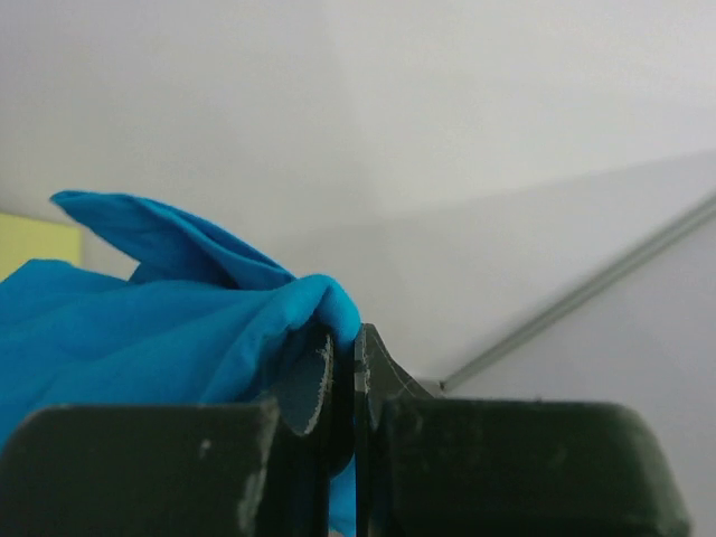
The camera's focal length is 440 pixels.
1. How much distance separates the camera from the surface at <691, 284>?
Close to 84 cm.
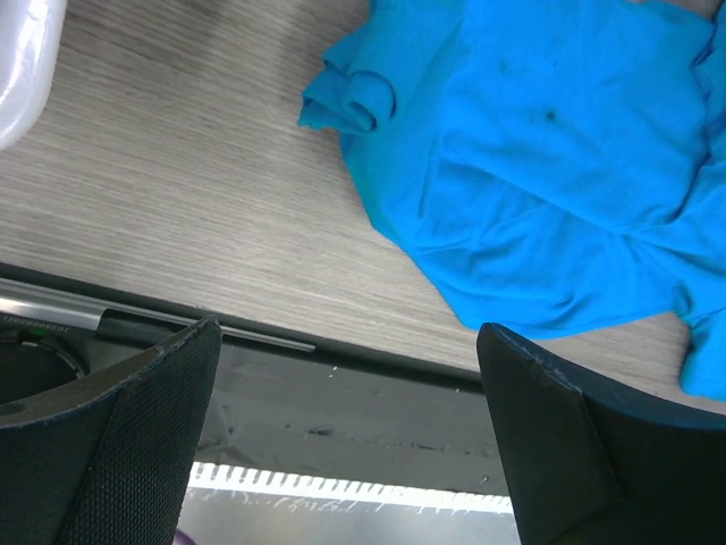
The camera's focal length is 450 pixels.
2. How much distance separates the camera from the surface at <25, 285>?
Close to 25 cm.
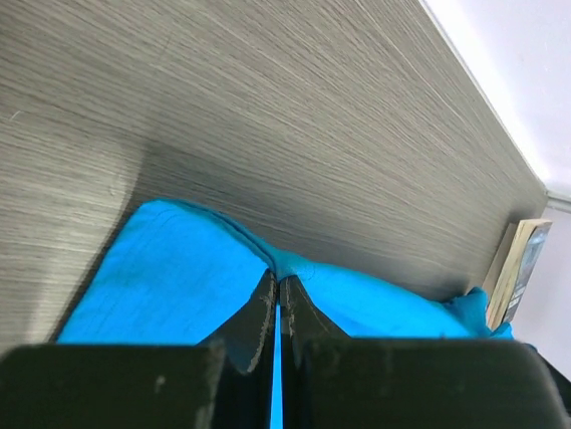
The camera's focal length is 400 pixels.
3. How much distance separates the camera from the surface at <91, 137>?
Close to 19 cm.
